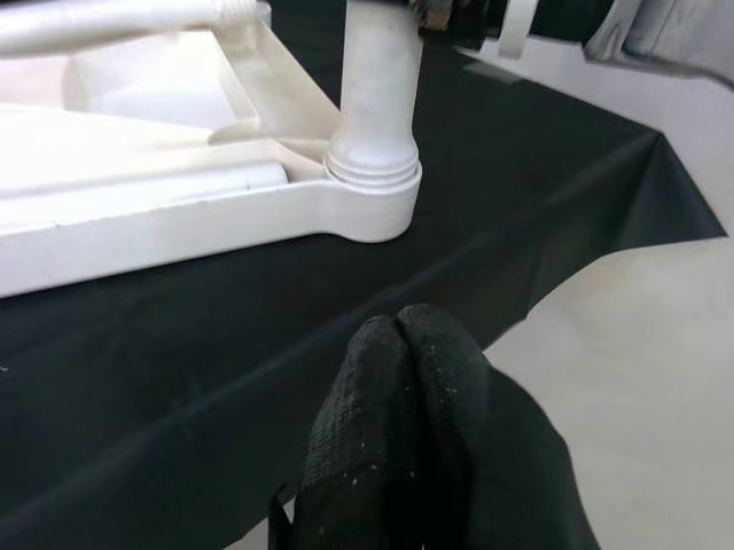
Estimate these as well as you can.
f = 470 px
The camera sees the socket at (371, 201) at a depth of 10.2in.
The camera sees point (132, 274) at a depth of 9.9in.
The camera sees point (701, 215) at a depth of 17.1in.
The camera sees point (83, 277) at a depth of 9.7in.
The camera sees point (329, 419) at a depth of 2.7in.
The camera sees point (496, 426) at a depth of 2.4in.
